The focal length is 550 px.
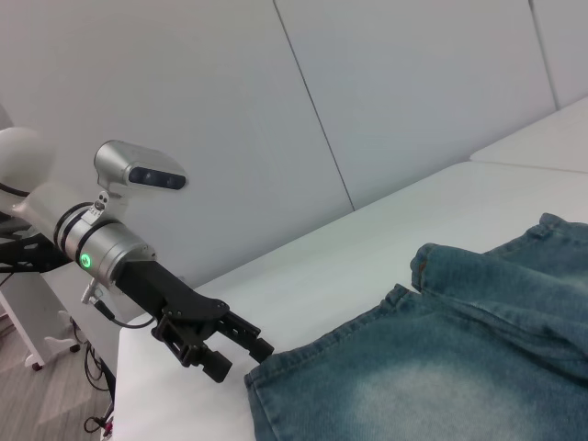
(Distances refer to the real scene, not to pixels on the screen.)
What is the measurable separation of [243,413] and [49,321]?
265.8cm

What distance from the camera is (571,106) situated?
37.48 inches

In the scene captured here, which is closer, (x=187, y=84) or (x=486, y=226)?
(x=486, y=226)

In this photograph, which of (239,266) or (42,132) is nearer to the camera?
(42,132)

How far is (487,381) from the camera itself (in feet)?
1.236

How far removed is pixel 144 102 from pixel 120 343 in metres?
0.334

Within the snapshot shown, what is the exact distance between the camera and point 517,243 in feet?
1.795

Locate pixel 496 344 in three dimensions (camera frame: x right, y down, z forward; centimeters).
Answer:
(14.2, 8.8, 40.3)

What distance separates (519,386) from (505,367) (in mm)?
21

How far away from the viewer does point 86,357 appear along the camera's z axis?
245.1 cm

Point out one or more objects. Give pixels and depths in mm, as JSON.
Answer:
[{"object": "shorts", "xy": [441, 367], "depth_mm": 414}, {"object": "pale wall", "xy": [368, 111], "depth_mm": 876}]

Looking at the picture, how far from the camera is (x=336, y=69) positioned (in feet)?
2.783

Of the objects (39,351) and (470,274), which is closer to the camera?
(470,274)

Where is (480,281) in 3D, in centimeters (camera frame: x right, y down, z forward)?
(15.2, 5.0, 47.0)

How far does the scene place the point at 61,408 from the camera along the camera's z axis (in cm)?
224.9

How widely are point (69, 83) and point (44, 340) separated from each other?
236.9 centimetres

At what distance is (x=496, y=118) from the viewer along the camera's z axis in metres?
0.933

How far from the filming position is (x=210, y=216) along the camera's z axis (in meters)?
0.854
